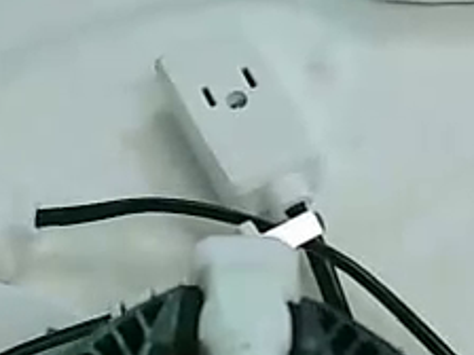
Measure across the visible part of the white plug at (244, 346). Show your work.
True span: about 1.3 cm
Opposite edges: (200, 347), (291, 345)
Apparent span = sqrt((291 - 200)^2 + (347 - 345)^2) = 91 px
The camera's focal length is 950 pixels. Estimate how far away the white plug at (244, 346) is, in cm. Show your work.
Distance from the camera = focal length * true span / apparent span = 950 * 1.3 / 91 = 13.6 cm
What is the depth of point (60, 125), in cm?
28.3
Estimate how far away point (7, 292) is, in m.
0.237
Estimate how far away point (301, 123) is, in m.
0.251
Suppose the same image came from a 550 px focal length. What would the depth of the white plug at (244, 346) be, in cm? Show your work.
Distance from the camera = focal length * true span / apparent span = 550 * 1.3 / 91 = 7.9 cm
